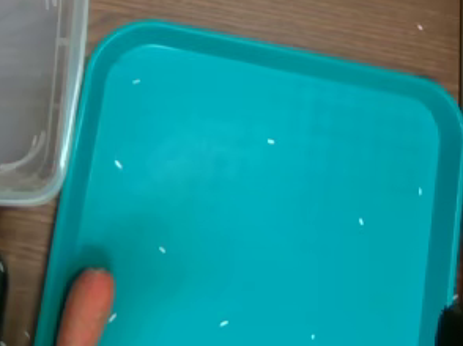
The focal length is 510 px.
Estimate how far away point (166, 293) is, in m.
0.364
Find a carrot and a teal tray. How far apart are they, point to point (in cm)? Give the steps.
Carrot: at (92, 291), depth ≈ 33.0 cm
Teal tray: at (260, 202), depth ≈ 38.4 cm
Offset across the image ≈ 12.7 cm
Depth offset = 38.4 - 33.0 = 5.4 cm
Straight-line distance = √(offset across the image² + depth offset²) = √(12.7² + 5.4²) = 13.8 cm
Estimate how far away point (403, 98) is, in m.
0.415
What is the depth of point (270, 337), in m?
0.376
